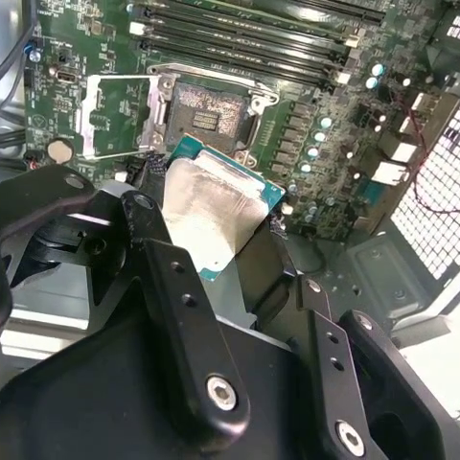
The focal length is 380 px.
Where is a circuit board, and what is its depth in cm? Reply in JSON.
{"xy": [287, 72], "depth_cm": 28.1}
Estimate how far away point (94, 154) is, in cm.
32.3
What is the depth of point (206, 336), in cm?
7.1
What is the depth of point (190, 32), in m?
0.265
